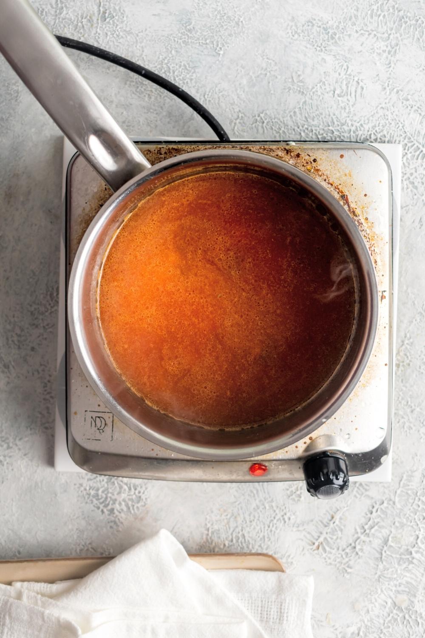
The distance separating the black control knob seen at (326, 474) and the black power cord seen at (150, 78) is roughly 311 millimetres.
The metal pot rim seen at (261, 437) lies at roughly 499 millimetres from the camera.
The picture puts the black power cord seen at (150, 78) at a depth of 609 millimetres.
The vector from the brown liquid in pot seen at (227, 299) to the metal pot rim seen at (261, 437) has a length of 94 millimetres.
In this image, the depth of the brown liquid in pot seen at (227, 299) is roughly 537 millimetres.
